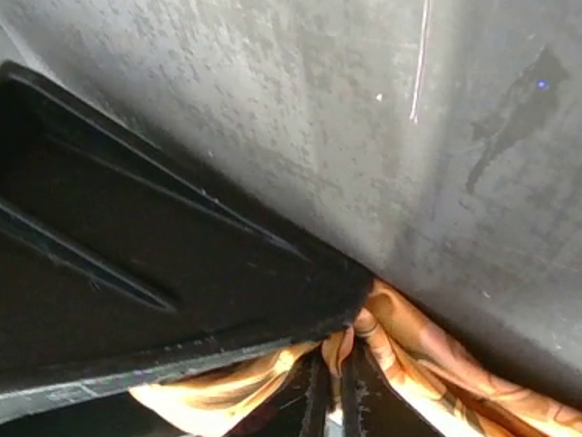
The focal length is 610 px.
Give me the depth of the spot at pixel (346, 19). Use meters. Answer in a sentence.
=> The spot at pixel (346, 19) appears at a camera distance of 0.065 meters.
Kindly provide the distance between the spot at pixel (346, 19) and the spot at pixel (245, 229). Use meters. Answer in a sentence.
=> distance from the spot at pixel (346, 19) to the spot at pixel (245, 229) is roughly 0.062 meters
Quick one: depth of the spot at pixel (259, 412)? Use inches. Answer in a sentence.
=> Relative to the camera, the spot at pixel (259, 412) sits at a depth of 3.5 inches.
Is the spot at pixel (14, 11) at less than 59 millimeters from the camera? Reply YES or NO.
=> NO.
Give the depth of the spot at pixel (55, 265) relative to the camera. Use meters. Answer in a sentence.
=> Relative to the camera, the spot at pixel (55, 265) sits at a depth of 0.117 meters.
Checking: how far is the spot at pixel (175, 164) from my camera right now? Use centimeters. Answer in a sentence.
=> Relative to the camera, the spot at pixel (175, 164) sits at a depth of 12.5 centimeters.
